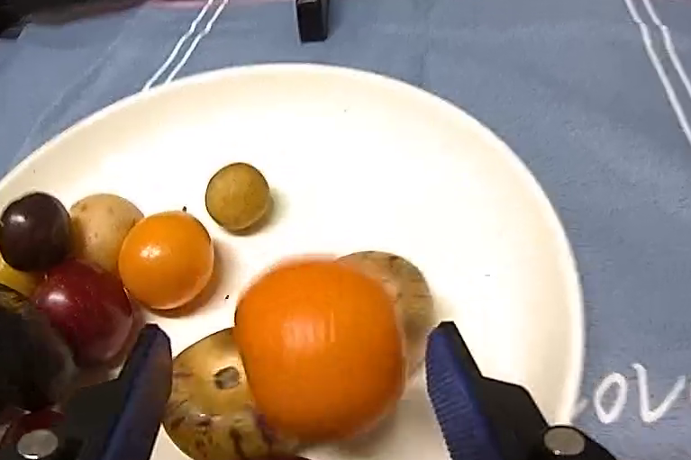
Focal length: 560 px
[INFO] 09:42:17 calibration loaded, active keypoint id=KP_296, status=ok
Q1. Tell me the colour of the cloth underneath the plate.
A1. The cloth is greyish blue.

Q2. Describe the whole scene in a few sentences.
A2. A pale plate holding an assortment of round fruits sits on a cloth with white lines and lettering. A large orange fruit is between the two dark gripper fingers at the bottom of the view. Smaller fruits in dark purple, red, orange and tan are grouped mostly on the left.

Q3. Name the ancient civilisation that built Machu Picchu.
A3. The Inca

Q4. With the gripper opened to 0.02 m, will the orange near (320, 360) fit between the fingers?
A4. No.

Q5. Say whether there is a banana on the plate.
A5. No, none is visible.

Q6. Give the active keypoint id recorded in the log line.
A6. KP_296

